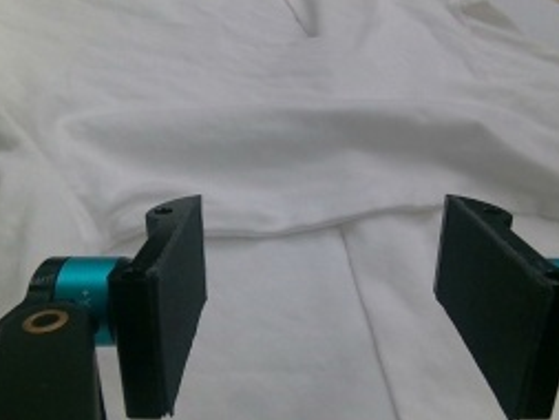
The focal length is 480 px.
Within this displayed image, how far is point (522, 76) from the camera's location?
36.8 centimetres

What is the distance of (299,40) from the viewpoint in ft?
1.09

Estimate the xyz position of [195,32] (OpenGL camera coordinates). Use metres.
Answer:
(-0.053, 0.113, -0.309)

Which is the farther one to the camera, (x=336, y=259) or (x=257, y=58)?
(x=257, y=58)

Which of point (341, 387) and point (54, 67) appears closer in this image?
point (341, 387)

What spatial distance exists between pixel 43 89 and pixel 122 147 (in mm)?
57

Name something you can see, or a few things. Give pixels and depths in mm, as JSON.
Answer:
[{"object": "cloth", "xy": [310, 96], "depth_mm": 287}]

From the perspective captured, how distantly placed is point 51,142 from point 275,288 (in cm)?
12.2

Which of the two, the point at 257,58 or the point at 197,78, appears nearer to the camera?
the point at 197,78

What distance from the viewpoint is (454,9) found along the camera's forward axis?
1.323ft

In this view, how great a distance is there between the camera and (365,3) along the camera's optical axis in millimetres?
375

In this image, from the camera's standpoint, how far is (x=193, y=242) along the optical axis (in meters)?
0.10

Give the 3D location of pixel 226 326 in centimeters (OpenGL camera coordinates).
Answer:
(-1.9, -4.3, -17.5)

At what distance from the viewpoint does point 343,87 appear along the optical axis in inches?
11.98

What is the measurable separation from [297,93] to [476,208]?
199mm

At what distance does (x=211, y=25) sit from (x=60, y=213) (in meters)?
0.18

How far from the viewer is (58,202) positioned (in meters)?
0.20

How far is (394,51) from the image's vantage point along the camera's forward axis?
0.34m
